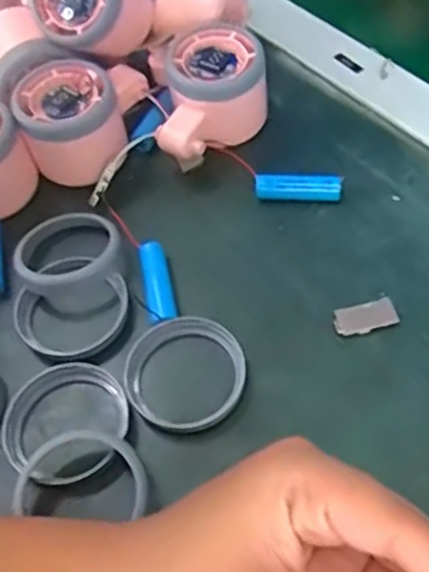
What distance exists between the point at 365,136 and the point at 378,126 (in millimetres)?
14

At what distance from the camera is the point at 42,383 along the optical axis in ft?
1.12

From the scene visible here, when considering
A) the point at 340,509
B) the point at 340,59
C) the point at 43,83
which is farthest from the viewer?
the point at 340,59

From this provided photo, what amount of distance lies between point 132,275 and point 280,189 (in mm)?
98

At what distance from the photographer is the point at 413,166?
39.6 cm

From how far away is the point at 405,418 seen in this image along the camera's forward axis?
1.049 feet

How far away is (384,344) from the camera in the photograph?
1.110 ft

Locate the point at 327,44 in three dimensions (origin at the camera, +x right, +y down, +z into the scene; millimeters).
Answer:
(78, -166, 451)

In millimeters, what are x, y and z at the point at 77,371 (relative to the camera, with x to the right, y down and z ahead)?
(-68, 42, 341)

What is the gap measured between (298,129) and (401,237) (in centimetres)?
10.3

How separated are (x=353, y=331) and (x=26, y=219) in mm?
200

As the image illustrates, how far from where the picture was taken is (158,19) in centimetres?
42.1

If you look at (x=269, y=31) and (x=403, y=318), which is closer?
(x=403, y=318)

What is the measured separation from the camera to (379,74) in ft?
1.43

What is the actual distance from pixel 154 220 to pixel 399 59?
0.987ft

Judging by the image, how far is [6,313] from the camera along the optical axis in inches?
14.40

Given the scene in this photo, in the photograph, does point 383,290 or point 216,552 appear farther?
point 383,290

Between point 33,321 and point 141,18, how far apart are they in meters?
0.21

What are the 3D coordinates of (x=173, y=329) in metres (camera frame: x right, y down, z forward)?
(-0.021, 0.022, 0.348)

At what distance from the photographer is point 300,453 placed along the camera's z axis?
0.20 metres

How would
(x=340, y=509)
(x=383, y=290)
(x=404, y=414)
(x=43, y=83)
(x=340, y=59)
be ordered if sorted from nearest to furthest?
(x=340, y=509) < (x=404, y=414) < (x=383, y=290) < (x=43, y=83) < (x=340, y=59)

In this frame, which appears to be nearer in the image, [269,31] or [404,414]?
[404,414]

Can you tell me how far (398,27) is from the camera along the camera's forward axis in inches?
20.66
